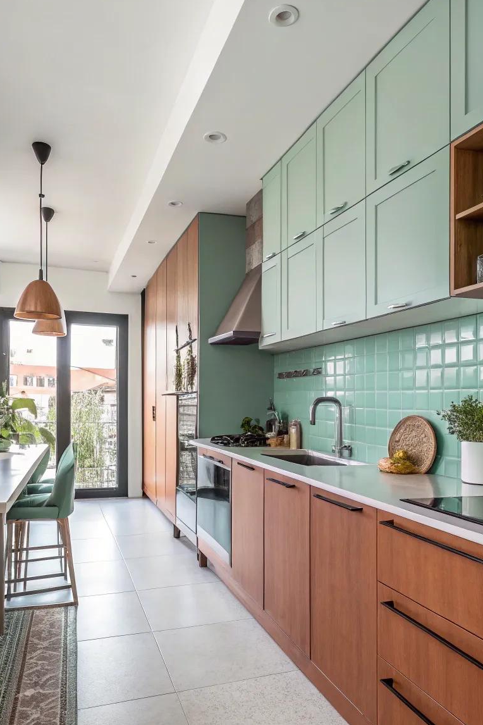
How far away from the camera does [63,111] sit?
11.0 feet

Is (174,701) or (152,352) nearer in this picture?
(174,701)

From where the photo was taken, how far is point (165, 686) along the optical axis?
7.06 ft

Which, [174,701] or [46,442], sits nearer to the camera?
[174,701]

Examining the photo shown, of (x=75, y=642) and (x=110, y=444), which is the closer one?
(x=75, y=642)

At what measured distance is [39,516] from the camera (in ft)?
10.1

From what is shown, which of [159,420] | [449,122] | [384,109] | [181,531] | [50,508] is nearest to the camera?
[449,122]

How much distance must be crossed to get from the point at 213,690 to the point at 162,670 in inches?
11.3

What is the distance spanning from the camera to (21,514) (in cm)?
308

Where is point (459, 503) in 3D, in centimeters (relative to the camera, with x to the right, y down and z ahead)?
(63, 41, 154)

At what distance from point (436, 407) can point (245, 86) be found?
1.72 metres

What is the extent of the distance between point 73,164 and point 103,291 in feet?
9.84

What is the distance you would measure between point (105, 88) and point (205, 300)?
1.55 meters

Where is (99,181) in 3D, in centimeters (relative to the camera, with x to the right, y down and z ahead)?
(-109, -138, 432)

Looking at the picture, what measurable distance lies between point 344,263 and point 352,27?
36.1 inches

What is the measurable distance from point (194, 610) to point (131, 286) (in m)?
4.56

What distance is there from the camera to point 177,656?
241cm

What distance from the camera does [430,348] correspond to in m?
2.42

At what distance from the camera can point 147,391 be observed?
258 inches

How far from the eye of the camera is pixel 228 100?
2.74 metres

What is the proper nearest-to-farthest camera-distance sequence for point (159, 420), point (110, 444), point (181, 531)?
1. point (181, 531)
2. point (159, 420)
3. point (110, 444)

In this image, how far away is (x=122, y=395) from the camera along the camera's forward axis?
6893mm

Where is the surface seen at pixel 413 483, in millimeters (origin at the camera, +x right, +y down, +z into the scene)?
(658, 465, 2034)
